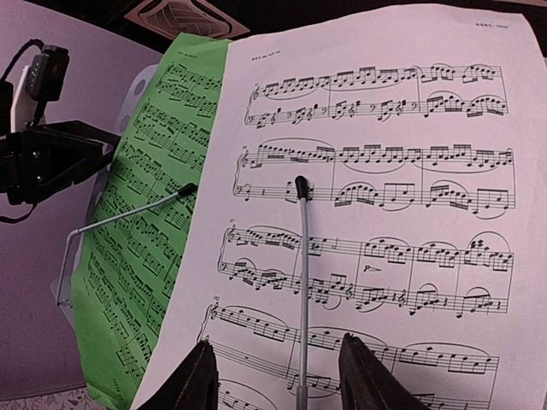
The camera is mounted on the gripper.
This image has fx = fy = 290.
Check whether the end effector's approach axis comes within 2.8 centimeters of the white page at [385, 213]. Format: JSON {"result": false}
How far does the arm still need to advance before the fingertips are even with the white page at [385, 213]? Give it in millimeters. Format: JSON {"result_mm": 46}
